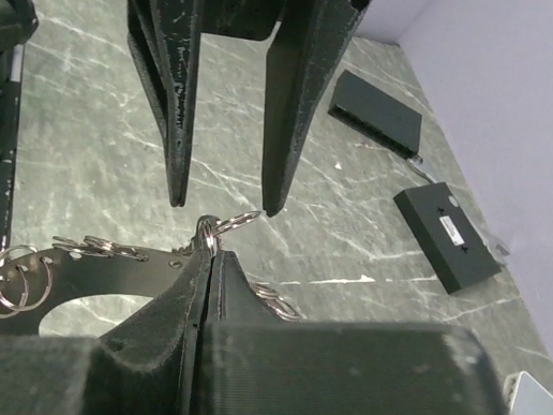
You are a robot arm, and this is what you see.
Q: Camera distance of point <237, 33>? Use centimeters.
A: About 19.5cm
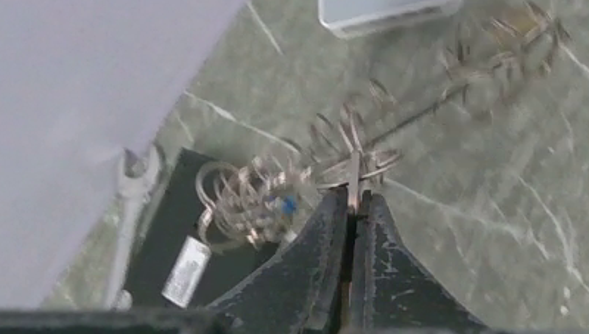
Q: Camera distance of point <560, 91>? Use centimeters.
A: About 38.7cm
